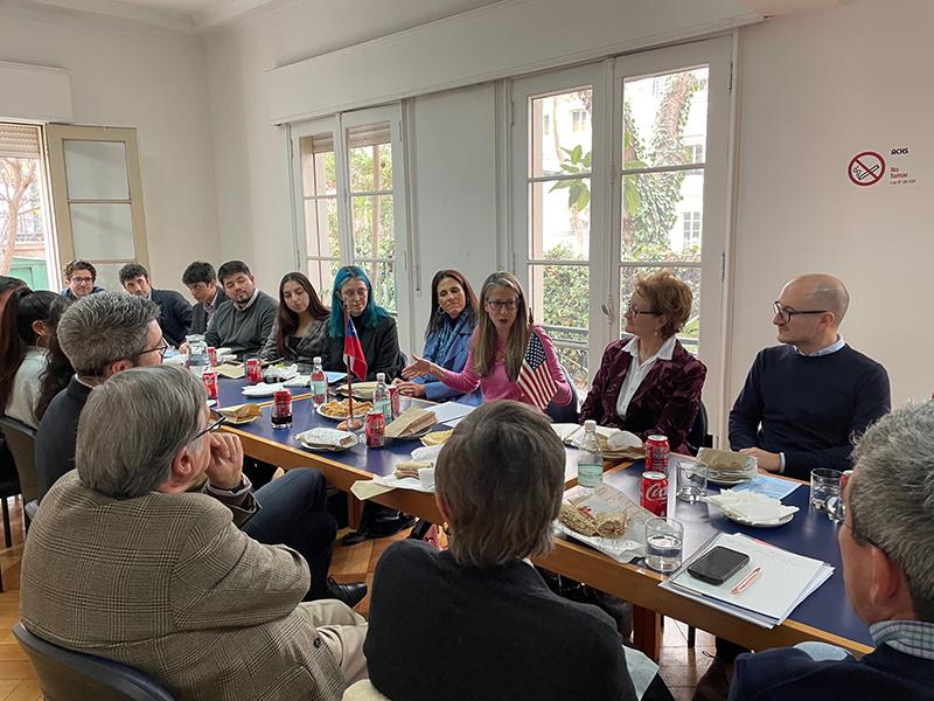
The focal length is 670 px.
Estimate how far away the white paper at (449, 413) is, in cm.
265.9
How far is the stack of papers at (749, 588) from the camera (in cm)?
130.5
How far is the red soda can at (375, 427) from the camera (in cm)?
229.3
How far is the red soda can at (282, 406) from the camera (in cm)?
259.4
